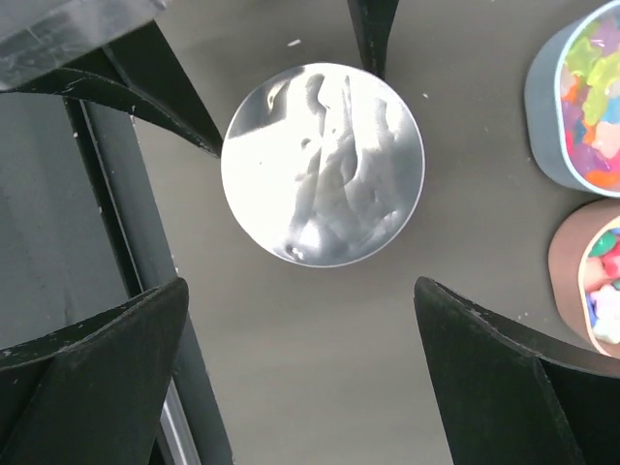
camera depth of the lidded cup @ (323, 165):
15.5 cm
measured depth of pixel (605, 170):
22.3 cm
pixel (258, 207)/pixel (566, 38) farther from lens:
pixel (566, 38)
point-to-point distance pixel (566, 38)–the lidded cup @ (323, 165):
16.0 cm
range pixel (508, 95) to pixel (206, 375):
30.4 cm
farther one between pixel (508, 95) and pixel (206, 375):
pixel (206, 375)
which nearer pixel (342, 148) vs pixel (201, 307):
pixel (342, 148)
